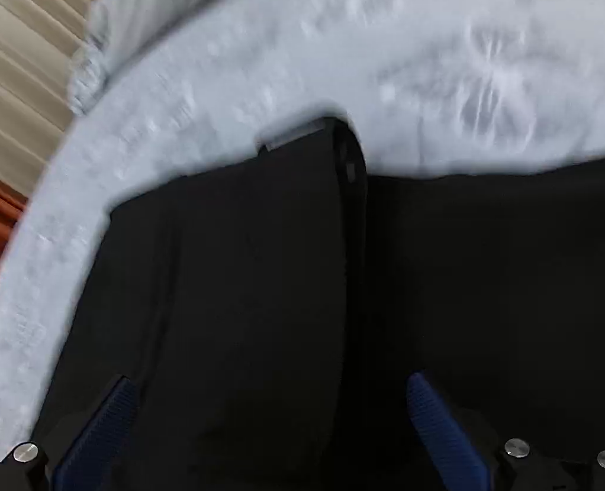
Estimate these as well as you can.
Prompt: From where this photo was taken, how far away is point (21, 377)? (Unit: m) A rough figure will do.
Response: It's roughly 0.30 meters from the lens.

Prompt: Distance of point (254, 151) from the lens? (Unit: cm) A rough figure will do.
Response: About 25 centimeters from the camera.

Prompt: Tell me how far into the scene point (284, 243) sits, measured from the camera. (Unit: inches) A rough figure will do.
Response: 7 inches.

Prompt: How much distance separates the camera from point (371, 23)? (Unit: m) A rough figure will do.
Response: Approximately 0.27 meters.

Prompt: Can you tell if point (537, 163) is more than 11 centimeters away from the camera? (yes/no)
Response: yes

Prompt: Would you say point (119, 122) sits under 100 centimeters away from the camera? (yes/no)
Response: yes

